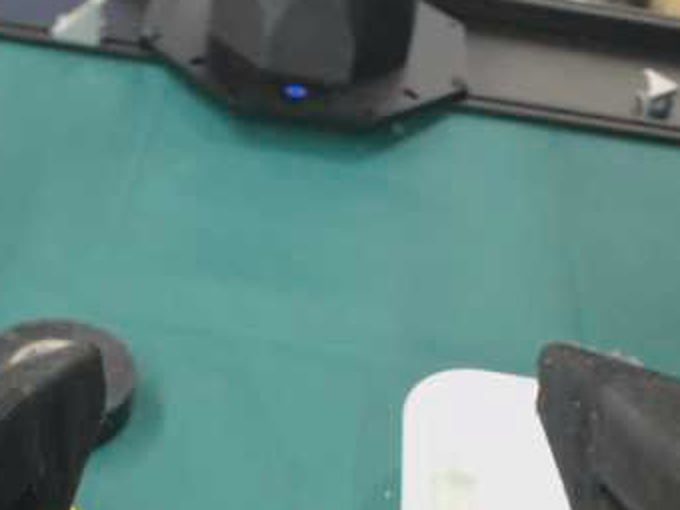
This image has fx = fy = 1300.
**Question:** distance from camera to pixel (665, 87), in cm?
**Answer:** Approximately 85.5 cm

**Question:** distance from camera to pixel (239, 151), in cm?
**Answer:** Approximately 73.2 cm

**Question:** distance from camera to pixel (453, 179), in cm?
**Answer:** Approximately 74.5 cm

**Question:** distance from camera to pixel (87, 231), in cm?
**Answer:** Approximately 64.5 cm

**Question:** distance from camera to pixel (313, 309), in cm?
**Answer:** Approximately 62.2 cm

